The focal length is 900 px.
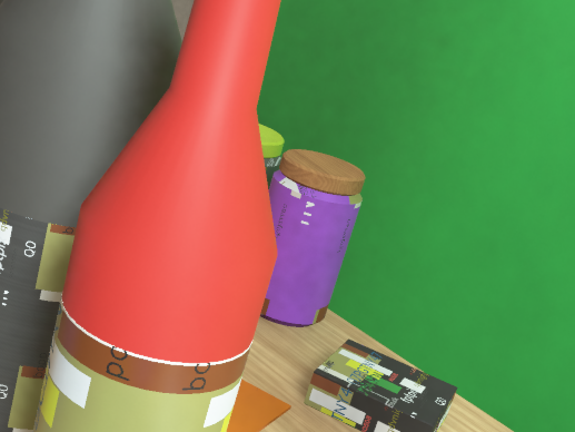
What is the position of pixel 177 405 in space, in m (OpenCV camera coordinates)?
(-0.040, 0.068, 0.322)

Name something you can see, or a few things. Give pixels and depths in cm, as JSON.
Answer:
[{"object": "jar", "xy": [309, 233], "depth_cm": 70.6}, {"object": "box", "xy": [380, 396], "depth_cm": 60.7}]

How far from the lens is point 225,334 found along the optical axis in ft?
1.051

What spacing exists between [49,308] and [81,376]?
0.294 ft

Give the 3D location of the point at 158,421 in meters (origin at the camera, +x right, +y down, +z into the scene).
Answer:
(-0.046, 0.074, 0.322)

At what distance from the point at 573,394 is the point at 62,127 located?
0.676 metres

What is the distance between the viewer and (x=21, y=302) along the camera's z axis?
0.400 m

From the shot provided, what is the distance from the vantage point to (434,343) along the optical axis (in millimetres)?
1006

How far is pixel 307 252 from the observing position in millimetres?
711

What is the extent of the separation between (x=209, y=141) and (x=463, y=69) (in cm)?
70.9

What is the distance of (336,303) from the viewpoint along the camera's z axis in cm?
110.2

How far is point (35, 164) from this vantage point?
0.380m

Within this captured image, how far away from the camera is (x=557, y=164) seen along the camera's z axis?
0.901 m

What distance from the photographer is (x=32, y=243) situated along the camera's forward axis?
0.391 m
